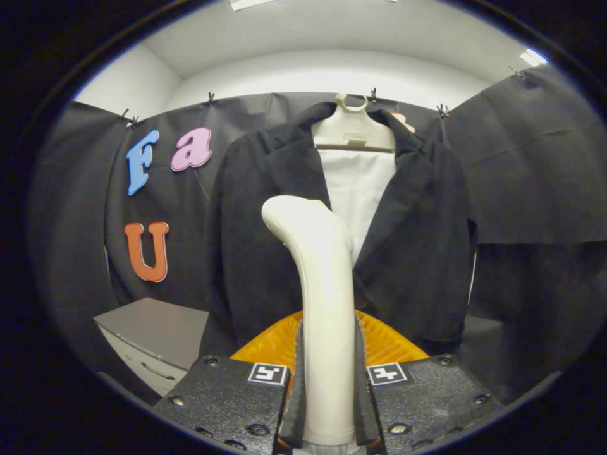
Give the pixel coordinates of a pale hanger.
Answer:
(352, 129)

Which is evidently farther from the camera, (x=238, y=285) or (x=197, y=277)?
(x=197, y=277)

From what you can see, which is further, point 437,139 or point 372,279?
point 437,139

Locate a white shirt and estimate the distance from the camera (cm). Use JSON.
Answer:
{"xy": [359, 189], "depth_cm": 25.2}

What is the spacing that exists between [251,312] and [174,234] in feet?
2.242

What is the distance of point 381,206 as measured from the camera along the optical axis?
229 millimetres

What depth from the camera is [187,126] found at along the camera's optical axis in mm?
708

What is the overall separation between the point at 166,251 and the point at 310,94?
980mm

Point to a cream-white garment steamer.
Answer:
(319, 278)

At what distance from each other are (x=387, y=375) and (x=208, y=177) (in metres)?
0.823

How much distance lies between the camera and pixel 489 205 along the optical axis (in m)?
0.487

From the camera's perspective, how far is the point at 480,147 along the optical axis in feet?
1.599

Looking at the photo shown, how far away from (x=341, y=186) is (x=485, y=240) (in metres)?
0.648

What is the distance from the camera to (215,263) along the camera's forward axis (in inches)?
11.26

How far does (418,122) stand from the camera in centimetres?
71.6

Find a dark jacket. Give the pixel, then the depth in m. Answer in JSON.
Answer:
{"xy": [422, 253], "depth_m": 0.223}

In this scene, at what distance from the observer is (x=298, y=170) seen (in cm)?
24.1

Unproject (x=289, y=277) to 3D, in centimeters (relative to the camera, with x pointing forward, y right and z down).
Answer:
(22.9, -1.7, 6.5)

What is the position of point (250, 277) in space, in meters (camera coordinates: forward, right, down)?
(0.236, -0.066, 0.069)

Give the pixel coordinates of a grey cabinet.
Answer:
(153, 335)

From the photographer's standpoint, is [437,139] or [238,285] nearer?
[238,285]

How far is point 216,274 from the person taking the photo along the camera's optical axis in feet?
0.943
